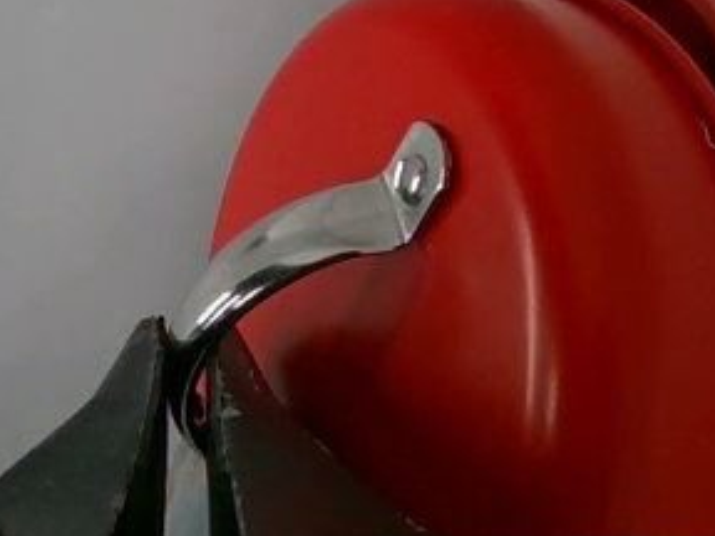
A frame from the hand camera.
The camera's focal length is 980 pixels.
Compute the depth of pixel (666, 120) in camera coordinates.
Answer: 10.7 centimetres
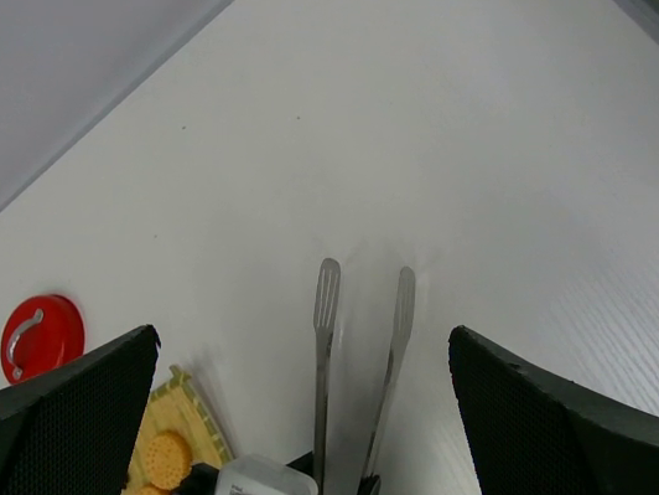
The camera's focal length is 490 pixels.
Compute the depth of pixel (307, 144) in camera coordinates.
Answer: 43.8 centimetres
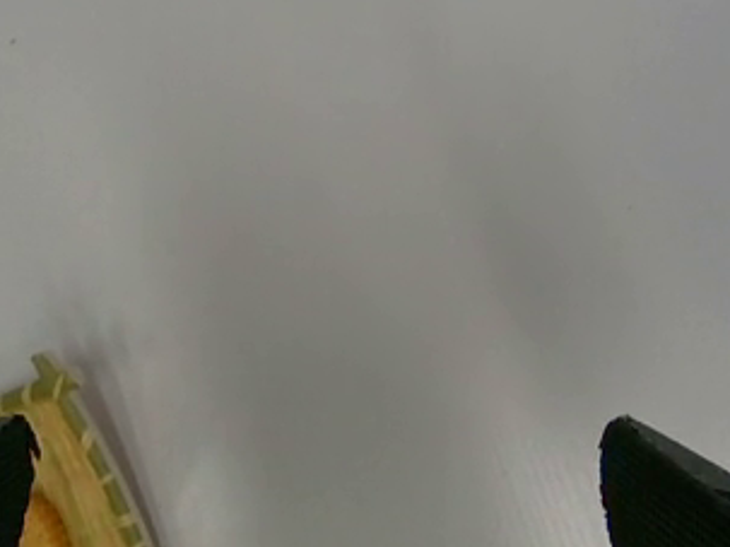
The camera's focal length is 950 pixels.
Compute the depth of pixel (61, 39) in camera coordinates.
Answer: 39.2 centimetres
